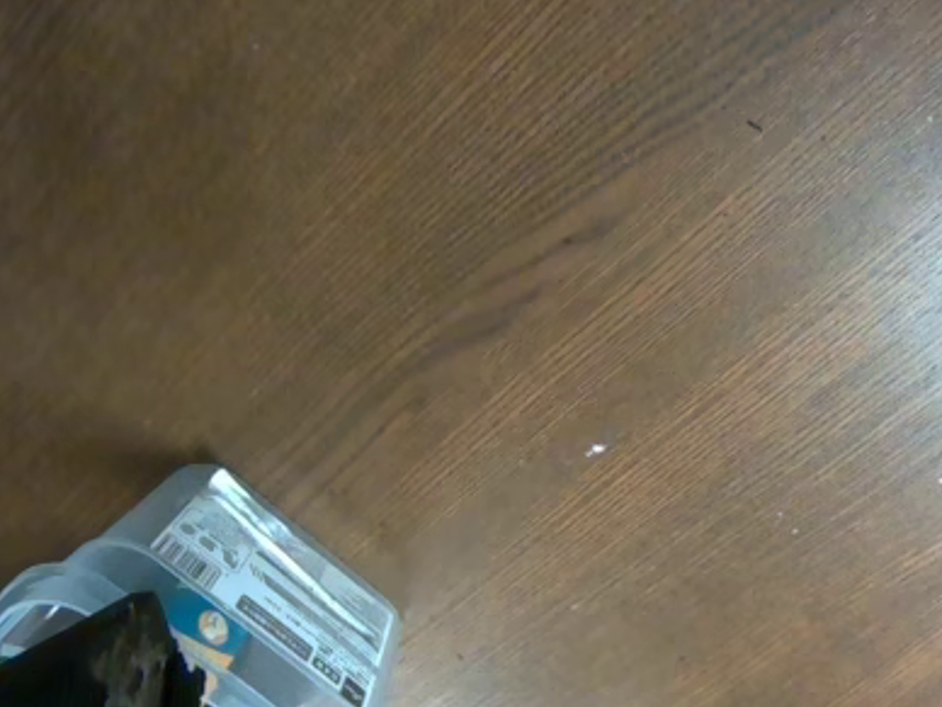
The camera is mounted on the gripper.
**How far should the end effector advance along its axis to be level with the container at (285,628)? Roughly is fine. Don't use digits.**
thirteen centimetres

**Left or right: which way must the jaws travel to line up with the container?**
left

